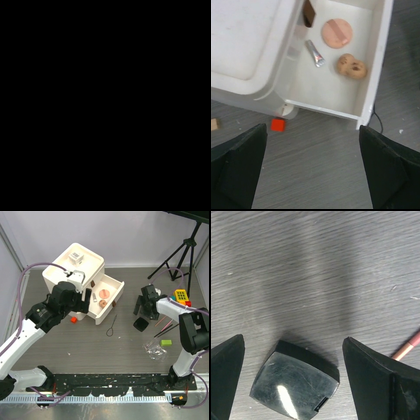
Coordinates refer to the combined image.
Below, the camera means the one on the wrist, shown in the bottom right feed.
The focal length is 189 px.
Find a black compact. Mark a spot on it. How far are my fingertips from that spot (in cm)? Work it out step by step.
Where the fingertips would meet: pixel (292, 340), depth ≈ 14.9 cm
Black compact: pixel (295, 385), depth ≈ 16.1 cm
Ahead = object depth - fingertip depth = 16.1 - 14.9 = 1.2 cm
Right of the fingertips ≈ 0.2 cm
Down from the fingertips ≈ 4.0 cm
Straight-line distance = √(ahead² + right² + down²) = √(1.2² + 0.2² + 4.0²) = 4.2 cm
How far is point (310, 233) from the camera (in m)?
0.13
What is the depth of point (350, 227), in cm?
12.6
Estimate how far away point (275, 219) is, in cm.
12.9
